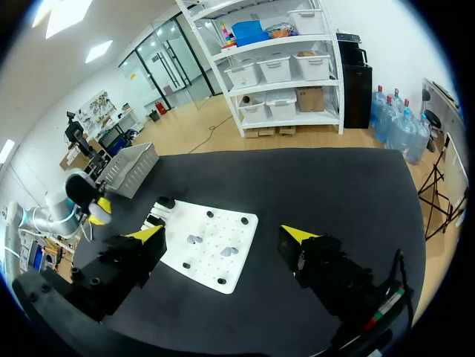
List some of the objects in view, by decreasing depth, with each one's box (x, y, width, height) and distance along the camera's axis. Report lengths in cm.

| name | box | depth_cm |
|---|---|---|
| white storage bin | [238, 94, 31, 29] | 155.1 |
| white storage bin | [266, 89, 31, 31] | 135.7 |
| cardboard box | [296, 86, 28, 26] | 131.8 |
| white metal shelf | [241, 108, 98, 21] | 130.8 |
| white storage bin | [224, 59, 36, 30] | 125.6 |
| white metal shelf | [229, 74, 110, 23] | 110.6 |
| white storage bin | [257, 52, 35, 31] | 109.1 |
| white storage bin | [292, 51, 38, 29] | 90.5 |
| gray plastic basket | [97, 143, 62, 56] | 67.8 |
| white perforated board | [151, 200, 107, 94] | 27.9 |

